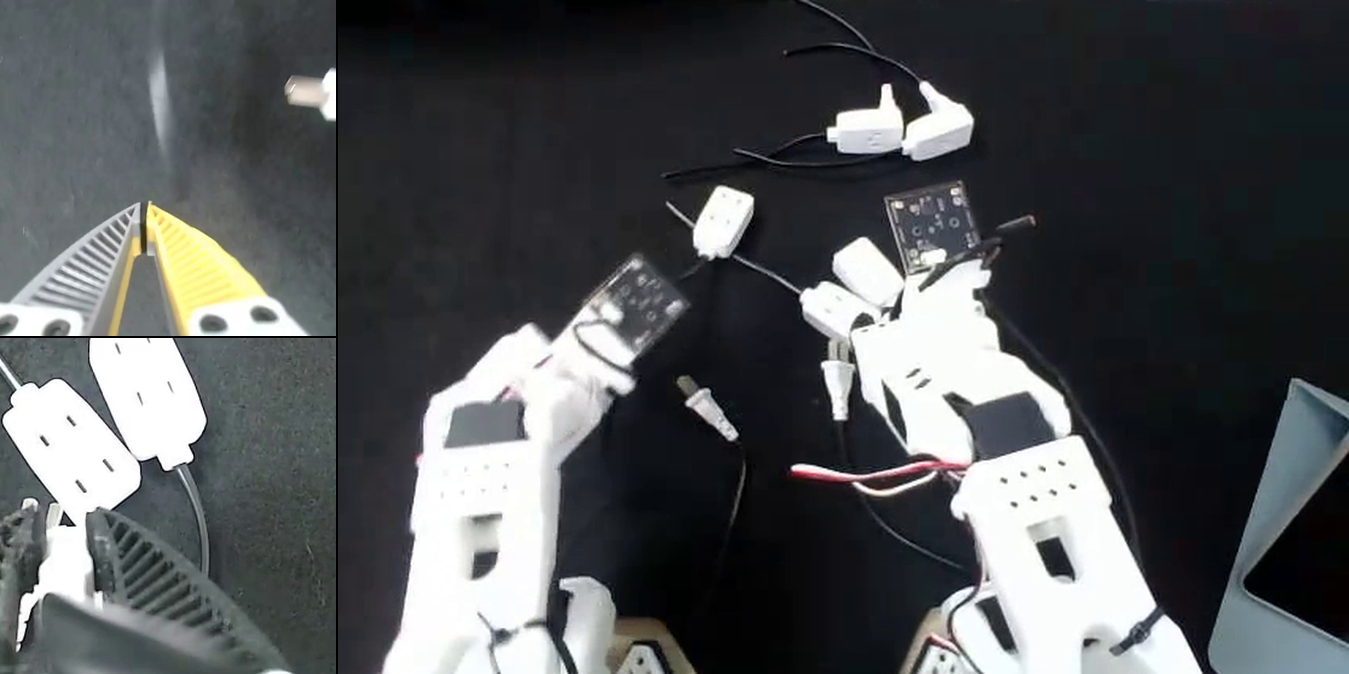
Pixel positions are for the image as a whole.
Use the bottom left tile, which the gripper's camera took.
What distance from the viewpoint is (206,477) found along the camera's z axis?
0.679 feet

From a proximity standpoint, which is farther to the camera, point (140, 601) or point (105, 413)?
point (105, 413)

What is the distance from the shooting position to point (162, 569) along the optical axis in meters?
0.11

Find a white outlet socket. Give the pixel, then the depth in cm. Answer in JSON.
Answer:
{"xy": [70, 453], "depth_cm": 18.2}

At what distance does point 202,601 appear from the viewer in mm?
105

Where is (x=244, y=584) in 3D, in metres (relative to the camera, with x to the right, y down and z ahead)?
(0.027, 0.027, 0.201)

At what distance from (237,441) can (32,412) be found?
7.8cm

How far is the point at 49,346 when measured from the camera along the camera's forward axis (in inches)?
8.33

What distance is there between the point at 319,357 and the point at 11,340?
0.12 m

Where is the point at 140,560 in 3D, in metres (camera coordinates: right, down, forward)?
(-0.006, 0.011, 0.116)

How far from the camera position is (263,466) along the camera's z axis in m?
0.21

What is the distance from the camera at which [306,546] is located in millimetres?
205

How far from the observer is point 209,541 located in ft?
0.67

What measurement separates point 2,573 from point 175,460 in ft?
0.32

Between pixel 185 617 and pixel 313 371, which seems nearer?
pixel 185 617

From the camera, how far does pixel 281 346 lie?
21.8cm

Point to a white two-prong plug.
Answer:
(65, 569)

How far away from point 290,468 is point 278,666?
0.13 meters

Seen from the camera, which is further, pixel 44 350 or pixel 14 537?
pixel 44 350
